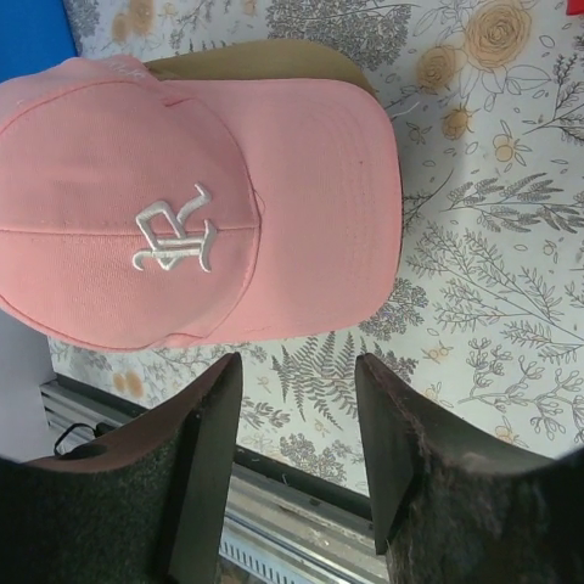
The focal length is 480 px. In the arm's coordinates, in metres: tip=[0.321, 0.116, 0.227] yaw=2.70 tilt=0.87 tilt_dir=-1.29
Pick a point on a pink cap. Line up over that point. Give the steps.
Pink cap: pixel (135, 212)
Spot straight below the gripper: (506, 257)
Gap right in the picture ≈ -0.111 m
Gap up in the picture ≈ 0.039 m
Picture right, in the arm's axes = (cos(yaw), sin(yaw)) = (cos(2.70), sin(2.70)) = (-0.904, 0.427)
Picture up, in the arm's axes = (-sin(yaw), cos(yaw)) = (-0.427, -0.904)
Move = gap right × picture right + gap up × picture up = -0.111 × (-0.904, 0.427) + 0.039 × (-0.427, -0.904) = (0.084, -0.083) m
Goal = tip + move = (0.321, 0.116) + (0.084, -0.083) = (0.405, 0.033) m
Distance to move = √(0.084² + (-0.083)²) = 0.118 m
Lined up before moving (within 0.02 m)? 0.118 ≥ 0.02, so no
